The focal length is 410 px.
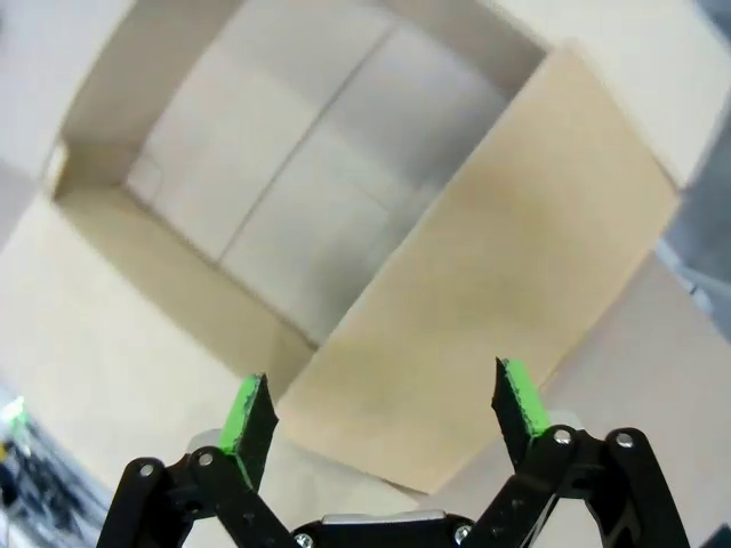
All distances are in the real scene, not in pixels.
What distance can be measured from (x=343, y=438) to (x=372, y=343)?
63 mm

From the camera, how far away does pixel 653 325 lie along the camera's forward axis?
31.2 cm

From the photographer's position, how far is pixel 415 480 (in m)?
0.242

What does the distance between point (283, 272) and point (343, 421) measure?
154 millimetres

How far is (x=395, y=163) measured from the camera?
30.6 cm

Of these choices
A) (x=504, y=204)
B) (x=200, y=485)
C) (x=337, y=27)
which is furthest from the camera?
(x=337, y=27)

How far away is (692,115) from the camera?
0.582 feet

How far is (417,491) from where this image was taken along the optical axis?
0.251 meters

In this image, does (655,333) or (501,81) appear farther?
(655,333)

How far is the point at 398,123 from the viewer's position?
300 millimetres

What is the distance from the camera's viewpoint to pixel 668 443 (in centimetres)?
33.2

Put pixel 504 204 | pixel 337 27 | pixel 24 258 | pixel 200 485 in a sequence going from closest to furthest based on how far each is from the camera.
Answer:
1. pixel 200 485
2. pixel 504 204
3. pixel 24 258
4. pixel 337 27

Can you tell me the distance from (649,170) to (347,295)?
0.769ft

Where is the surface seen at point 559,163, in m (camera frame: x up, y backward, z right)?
(0.057, -0.176, 0.091)

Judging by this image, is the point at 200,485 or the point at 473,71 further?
the point at 473,71

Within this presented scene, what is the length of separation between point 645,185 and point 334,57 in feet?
0.796

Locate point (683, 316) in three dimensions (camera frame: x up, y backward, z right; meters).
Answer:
(-0.031, -0.307, 0.297)

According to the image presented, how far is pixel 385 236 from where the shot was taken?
1.042 ft

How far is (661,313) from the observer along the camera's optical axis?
30.9cm

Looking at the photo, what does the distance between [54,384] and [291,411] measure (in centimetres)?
18.3

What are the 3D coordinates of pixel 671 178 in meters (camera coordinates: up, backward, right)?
(0.060, -0.188, 0.176)

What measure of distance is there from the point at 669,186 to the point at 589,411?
0.229 m

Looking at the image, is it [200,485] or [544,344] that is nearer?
[200,485]
